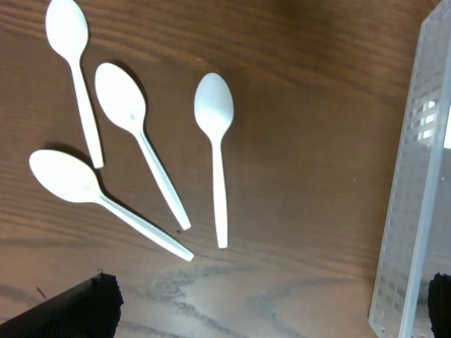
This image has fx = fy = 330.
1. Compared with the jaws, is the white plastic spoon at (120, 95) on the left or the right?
left
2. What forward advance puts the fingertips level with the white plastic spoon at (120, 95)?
approx. 0.238 m
